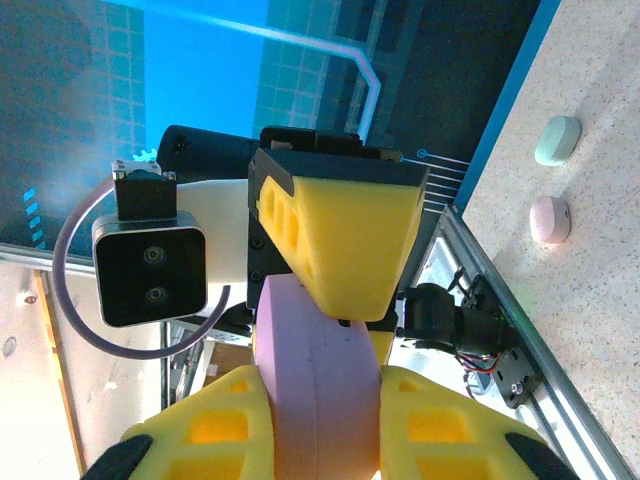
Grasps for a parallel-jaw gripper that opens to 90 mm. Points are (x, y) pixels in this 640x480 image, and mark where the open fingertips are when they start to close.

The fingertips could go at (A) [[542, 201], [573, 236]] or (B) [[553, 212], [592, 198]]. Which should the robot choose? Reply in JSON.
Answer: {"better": "A", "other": "finger_hits_object"}

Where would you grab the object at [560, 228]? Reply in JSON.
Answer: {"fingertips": [[546, 255], [549, 191]]}

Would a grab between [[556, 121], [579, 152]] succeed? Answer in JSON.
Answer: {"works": true}

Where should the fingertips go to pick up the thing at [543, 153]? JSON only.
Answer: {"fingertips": [[540, 166], [590, 125]]}

